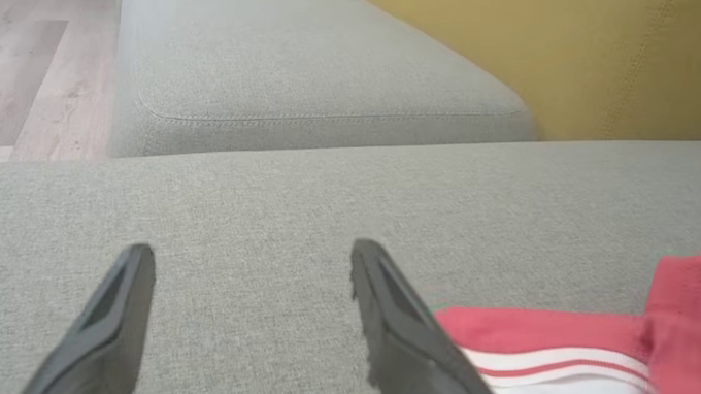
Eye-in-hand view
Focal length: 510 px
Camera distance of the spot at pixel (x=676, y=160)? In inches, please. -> About 20.9in from the camera.
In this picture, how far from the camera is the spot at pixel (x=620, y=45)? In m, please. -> Roughly 0.699m.
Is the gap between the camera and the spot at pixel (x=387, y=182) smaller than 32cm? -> No.
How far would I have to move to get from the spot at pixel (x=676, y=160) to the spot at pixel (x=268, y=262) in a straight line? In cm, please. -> About 43.1cm apart.
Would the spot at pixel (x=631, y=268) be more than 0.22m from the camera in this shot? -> Yes.
